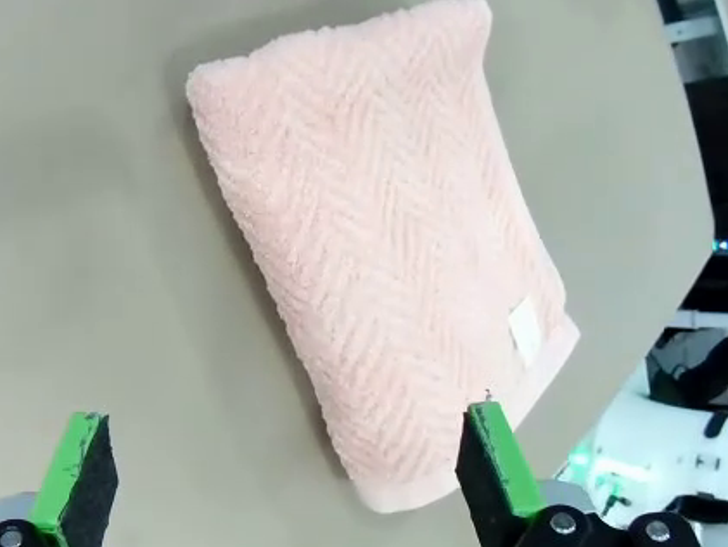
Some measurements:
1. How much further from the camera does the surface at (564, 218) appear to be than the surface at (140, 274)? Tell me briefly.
Close to 23.7 centimeters.
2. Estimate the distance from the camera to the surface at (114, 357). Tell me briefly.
Somewhere near 27.7 centimeters.
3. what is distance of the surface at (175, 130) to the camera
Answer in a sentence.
That's 29.8 centimeters.
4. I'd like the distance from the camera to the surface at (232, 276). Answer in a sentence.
I'd estimate 32.0 centimeters.
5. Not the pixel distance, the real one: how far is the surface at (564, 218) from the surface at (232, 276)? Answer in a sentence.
That's roughly 31.9 centimeters.
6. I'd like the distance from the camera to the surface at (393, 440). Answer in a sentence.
Its depth is about 31.3 centimeters.
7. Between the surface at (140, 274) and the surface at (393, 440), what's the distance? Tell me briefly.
15.0 centimeters or so.
